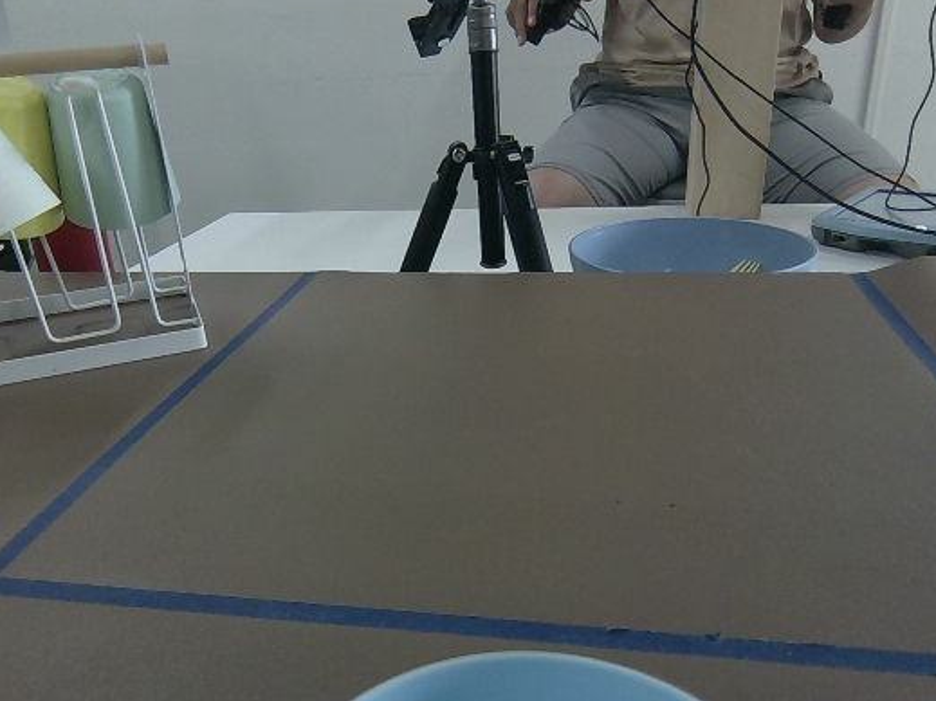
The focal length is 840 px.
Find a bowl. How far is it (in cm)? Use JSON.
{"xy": [680, 244], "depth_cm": 77.4}
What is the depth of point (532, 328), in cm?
52.6
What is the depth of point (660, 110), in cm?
146.4
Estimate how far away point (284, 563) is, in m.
0.320
